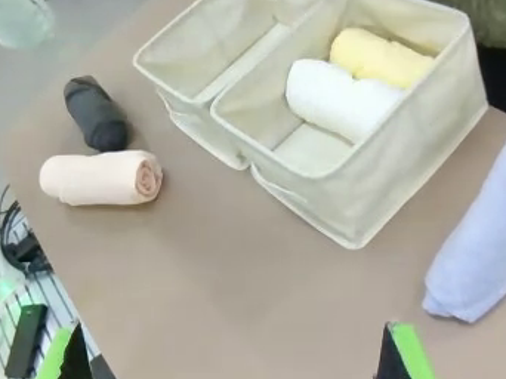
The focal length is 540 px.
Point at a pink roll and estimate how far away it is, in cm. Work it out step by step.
Location: (111, 178)
Edges: (101, 154), (101, 203)
Apparent size = 203 - 154 = 49 px
Real size ≈ 7.5 cm
Depth = focal length · real size / apparent size = 540 · 7.5 / 49 = 82.7 cm
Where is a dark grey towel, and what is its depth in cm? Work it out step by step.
Location: (98, 116)
Edges: (79, 124), (115, 104)
Apparent size = √((115 - 79)² + (124 - 104)²) = 41 px
Real size ≈ 7.4 cm
Depth = focal length · real size / apparent size = 540 · 7.4 / 41 = 97.5 cm
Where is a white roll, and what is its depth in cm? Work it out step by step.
Location: (326, 96)
Edges: (325, 129), (349, 73)
Apparent size = √((349 - 325)² + (129 - 73)²) = 61 px
Real size ≈ 8.2 cm
Depth = focal length · real size / apparent size = 540 · 8.2 / 61 = 72.6 cm
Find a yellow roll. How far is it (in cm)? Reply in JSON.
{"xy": [372, 56], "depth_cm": 68.0}
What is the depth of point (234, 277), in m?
0.673
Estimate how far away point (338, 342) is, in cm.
56.5
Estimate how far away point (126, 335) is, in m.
0.694
